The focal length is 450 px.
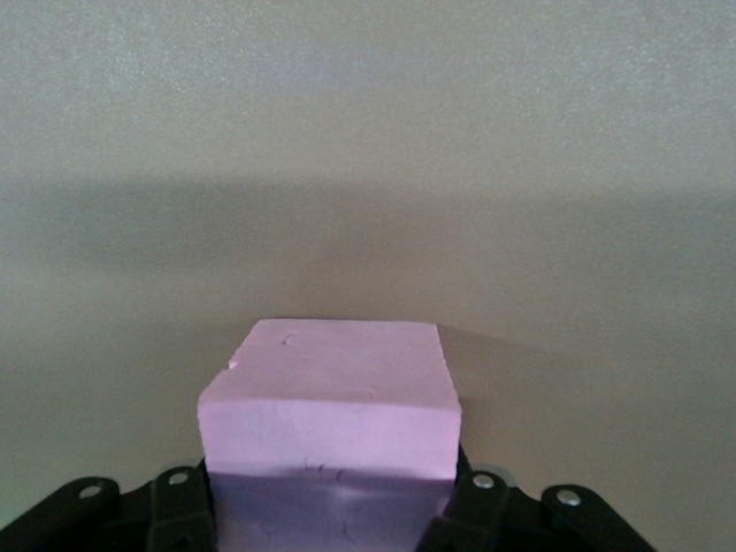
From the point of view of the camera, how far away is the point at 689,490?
6.46 inches

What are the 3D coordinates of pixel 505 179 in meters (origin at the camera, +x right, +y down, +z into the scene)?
(0.041, -0.031, 0.137)

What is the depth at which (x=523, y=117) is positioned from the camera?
13.1 centimetres

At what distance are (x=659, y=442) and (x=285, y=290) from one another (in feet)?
0.474

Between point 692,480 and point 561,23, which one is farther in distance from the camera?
point 692,480

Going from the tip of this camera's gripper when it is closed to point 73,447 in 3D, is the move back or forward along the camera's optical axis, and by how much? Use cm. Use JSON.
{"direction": "forward", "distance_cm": 2.5}

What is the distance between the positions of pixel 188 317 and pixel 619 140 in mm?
155

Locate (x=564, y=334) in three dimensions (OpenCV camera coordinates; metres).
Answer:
(0.065, 0.018, 0.150)

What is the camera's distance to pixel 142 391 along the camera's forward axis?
177 millimetres

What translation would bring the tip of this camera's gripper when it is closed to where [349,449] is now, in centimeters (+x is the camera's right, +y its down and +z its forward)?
(0.5, -2.2, -5.8)

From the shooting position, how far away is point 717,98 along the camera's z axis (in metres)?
0.124

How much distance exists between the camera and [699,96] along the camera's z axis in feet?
0.409

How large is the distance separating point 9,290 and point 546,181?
0.198 meters

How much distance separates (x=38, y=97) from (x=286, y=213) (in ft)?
0.294

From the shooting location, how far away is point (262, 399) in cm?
10.4

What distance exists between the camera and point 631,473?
16.4 centimetres

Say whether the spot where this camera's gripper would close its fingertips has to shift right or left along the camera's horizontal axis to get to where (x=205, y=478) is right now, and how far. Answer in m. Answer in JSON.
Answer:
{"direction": "left", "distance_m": 0.033}

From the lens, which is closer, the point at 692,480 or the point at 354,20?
the point at 354,20

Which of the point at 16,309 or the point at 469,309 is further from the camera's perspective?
the point at 16,309

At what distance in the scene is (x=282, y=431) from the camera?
105 mm

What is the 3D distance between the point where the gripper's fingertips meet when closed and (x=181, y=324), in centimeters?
7.6

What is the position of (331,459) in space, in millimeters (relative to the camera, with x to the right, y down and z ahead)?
(-10, 43, 106)

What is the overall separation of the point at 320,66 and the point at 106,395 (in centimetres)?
15.1

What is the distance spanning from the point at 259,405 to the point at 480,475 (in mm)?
60

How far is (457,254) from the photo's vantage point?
145 millimetres

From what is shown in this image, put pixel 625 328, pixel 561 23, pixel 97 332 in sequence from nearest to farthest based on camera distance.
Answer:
pixel 561 23 → pixel 625 328 → pixel 97 332

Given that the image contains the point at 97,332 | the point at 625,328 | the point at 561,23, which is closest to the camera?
the point at 561,23
